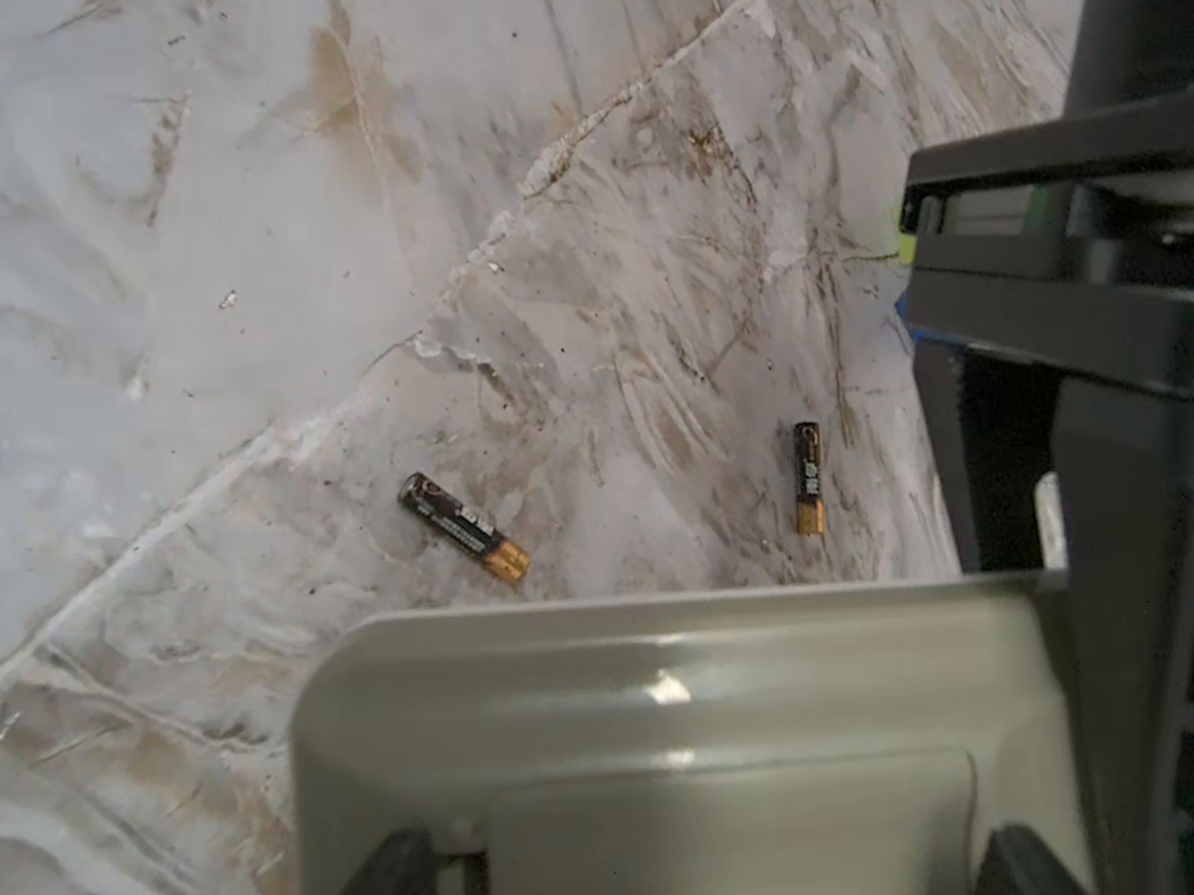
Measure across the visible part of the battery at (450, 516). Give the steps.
Actual size ≈ 4.6 cm
Opposite edges: (404, 482), (524, 573)
Size in pixels = √((524 - 404)² + (573 - 482)²) = 151 px
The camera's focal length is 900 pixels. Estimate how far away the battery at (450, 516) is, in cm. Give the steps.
Distance from the camera = focal length × actual size / size in pixels = 900 × 4.6 / 151 = 27.4 cm
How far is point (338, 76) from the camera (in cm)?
27.4
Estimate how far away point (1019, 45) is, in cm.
57.2
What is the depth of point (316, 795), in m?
0.09
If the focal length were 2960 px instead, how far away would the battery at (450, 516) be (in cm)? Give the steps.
Distance from the camera = focal length × actual size / size in pixels = 2960 × 4.6 / 151 = 90.2 cm
